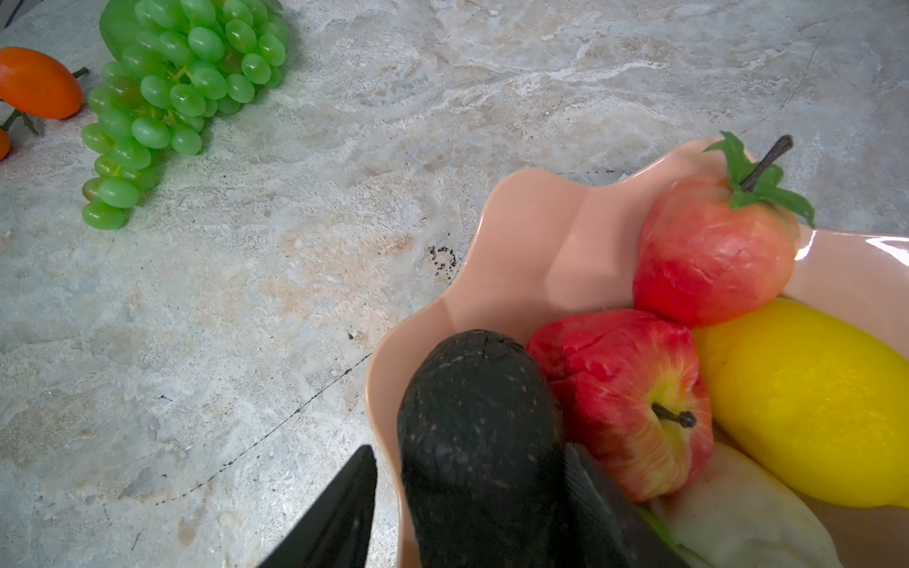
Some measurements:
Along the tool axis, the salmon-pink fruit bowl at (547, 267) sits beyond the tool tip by 9.1 cm.
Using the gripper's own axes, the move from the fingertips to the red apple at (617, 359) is 5.4 cm to the right, 1.3 cm up and 2.6 cm forward.
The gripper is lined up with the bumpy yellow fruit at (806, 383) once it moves 12.2 cm to the right and 0.5 cm up.
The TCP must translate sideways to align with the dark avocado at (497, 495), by 0.8 cm to the right.
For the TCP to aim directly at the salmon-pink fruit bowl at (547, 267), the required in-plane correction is 4.4 cm to the right and 1.7 cm up.
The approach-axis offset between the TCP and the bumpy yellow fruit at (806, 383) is 2.3 cm.
